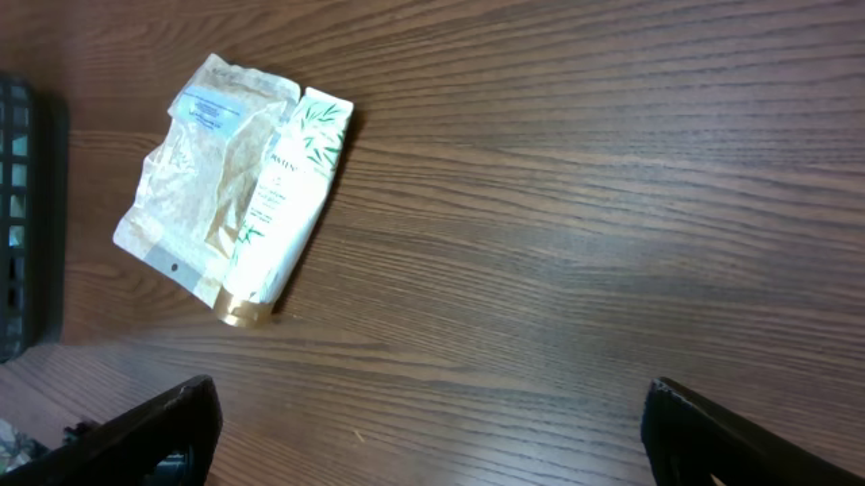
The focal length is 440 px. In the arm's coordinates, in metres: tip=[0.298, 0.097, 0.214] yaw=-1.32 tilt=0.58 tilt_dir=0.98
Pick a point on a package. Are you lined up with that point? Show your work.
Package: at (179, 227)
Spot straight below the gripper: (562, 290)
Gap right in the image ≈ -0.356 m
Gap up in the image ≈ 0.045 m
Image right, in the arm's axes = (cos(yaw), sin(yaw)) = (cos(-1.32), sin(-1.32)) = (0.248, -0.969)
Image up, in the arm's axes = (-sin(yaw), cos(yaw)) = (0.969, 0.248)
Move = gap right * image right + gap up * image up = -0.356 * (0.248, -0.969) + 0.045 * (0.969, 0.248) = (-0.045, 0.356) m
New position = tip + move = (0.298, 0.097) + (-0.045, 0.356) = (0.253, 0.453) m
Distance to move = sqrt((-0.045)^2 + 0.356^2) = 0.359 m
Lined up (within 0.02 m)? 0.359 >= 0.02, so no
